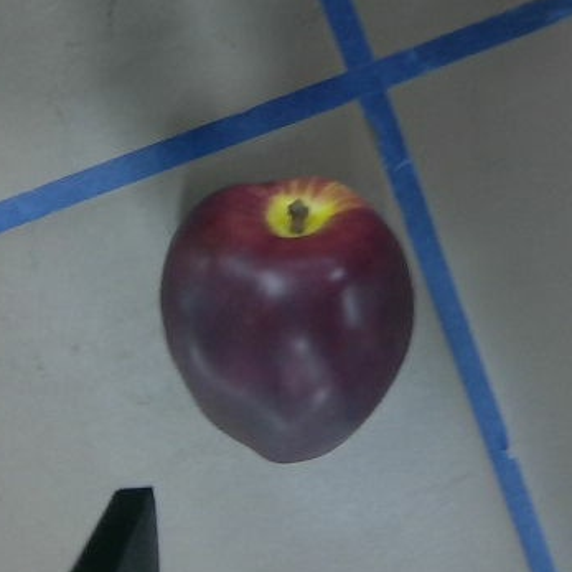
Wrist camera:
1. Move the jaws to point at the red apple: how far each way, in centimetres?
It needs 2 cm to the left and 3 cm up.
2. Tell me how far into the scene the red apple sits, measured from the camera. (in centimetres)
Roughly 22 cm.
